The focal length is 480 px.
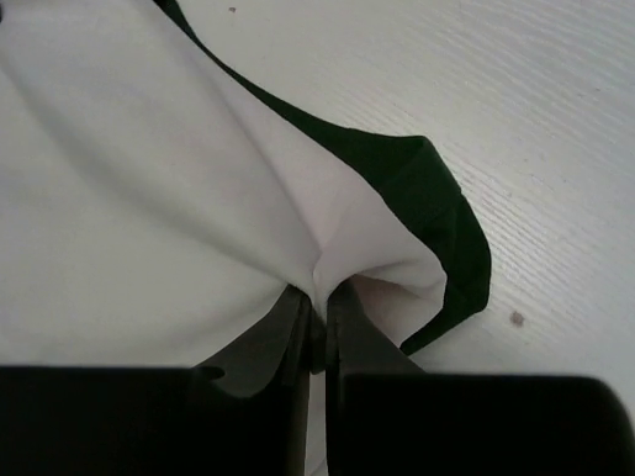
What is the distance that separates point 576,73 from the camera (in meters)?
0.21

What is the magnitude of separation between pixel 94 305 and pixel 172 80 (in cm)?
10.0

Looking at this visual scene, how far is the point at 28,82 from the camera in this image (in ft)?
0.69

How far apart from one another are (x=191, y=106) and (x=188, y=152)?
20 mm

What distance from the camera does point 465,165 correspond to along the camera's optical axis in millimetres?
217

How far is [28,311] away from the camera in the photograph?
0.711 ft

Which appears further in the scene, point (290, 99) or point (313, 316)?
point (290, 99)

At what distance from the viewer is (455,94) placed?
0.22 meters

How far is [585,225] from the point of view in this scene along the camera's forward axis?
8.00 inches

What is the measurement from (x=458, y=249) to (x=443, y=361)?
50mm

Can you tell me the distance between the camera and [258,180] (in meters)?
0.18

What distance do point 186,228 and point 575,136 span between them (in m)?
0.17

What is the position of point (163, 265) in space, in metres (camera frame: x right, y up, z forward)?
(-0.063, -0.011, 0.201)

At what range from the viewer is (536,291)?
205 mm

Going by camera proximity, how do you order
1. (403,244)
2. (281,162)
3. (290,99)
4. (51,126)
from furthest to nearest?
(290,99), (51,126), (281,162), (403,244)

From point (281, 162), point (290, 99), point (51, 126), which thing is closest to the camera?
point (281, 162)

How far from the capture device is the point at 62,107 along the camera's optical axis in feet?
0.68

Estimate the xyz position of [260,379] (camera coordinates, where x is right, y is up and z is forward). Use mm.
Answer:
(-8, -21, 72)

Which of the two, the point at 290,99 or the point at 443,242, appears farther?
the point at 290,99

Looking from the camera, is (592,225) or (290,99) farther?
(290,99)

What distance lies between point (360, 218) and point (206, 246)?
2.51 inches

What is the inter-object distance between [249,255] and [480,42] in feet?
0.48

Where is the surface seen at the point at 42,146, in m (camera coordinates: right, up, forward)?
(-0.120, 0.040, 0.215)
